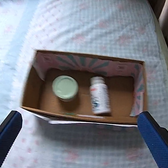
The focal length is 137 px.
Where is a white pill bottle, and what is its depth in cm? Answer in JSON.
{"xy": [100, 95], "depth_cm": 36.9}
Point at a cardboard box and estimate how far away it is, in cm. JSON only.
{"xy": [31, 86], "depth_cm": 37.2}
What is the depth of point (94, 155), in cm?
33.5
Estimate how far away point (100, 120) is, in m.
0.291
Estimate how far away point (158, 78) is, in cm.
41.6
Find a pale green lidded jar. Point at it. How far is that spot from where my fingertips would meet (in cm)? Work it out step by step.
Where the fingertips would meet: at (79, 111), depth ≈ 12.9 cm
Pale green lidded jar: at (65, 87), depth ≈ 38.9 cm
Forward = object depth - fingertip depth = 38.9 - 12.9 = 26.0 cm
Right of the fingertips ≈ -3.8 cm
Down from the fingertips ≈ 0.4 cm
Total distance = sqrt(forward^2 + right^2 + down^2) = sqrt(26.0^2 + (-3.8)^2 + 0.4^2) = 26.3 cm
